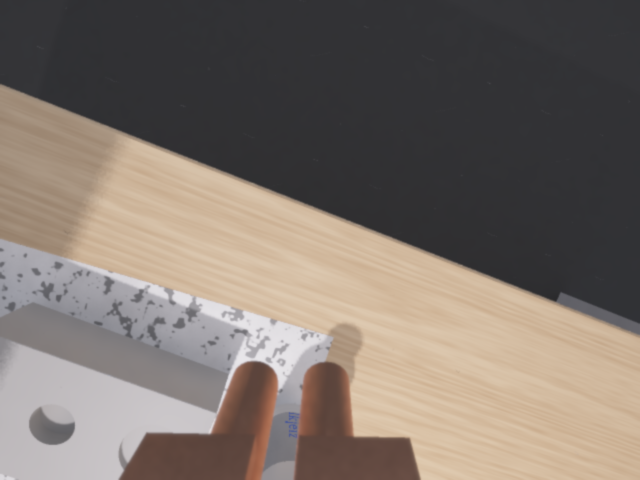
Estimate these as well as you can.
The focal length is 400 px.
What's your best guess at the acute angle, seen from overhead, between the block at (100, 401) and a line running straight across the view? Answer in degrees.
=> 24°
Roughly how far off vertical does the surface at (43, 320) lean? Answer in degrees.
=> 0°
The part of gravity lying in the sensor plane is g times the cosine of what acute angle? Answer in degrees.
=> 81°
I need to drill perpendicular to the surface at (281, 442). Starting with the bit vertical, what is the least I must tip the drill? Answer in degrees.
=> 90°
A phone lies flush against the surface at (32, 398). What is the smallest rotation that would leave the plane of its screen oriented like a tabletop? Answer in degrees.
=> 0°
